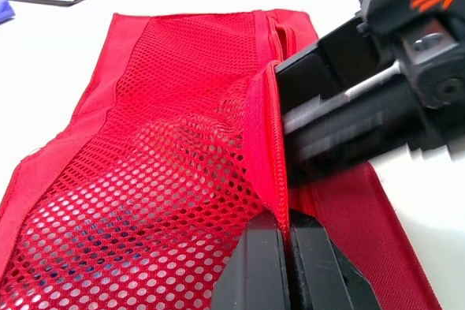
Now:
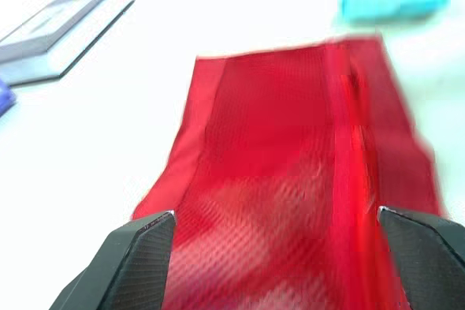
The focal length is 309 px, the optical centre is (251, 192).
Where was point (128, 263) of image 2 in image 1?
on the gripper
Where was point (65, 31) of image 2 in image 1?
out of view
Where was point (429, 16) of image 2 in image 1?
out of view
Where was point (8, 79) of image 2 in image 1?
out of view
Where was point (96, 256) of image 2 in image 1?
on the gripper
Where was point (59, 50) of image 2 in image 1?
out of view
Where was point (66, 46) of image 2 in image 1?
out of view
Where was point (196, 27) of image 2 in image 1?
out of view
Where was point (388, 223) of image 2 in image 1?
on the gripper
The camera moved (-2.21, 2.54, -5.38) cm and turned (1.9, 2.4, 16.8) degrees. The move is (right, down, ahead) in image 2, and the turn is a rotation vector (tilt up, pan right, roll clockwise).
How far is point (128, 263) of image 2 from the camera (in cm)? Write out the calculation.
Match in image 1: it moves with the camera, so can't triangulate
Estimated depth ~ 6.6 cm
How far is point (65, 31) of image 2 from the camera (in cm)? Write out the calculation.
Match in image 1: out of view, so can't triangulate
Estimated depth ~ 42.4 cm
